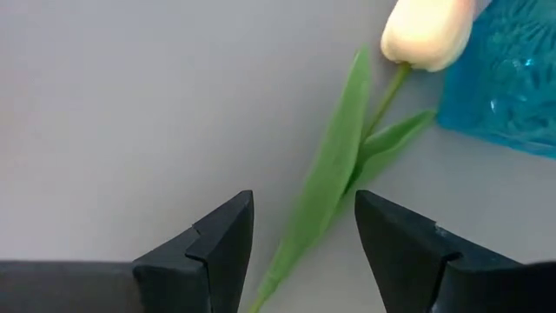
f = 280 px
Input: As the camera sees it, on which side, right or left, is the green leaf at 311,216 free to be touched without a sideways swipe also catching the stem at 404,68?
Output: Left
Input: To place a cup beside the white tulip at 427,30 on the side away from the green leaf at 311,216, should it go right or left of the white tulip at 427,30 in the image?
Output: Right
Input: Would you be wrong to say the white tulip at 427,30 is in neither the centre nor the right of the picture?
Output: Yes
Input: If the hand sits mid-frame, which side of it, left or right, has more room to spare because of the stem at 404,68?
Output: Left
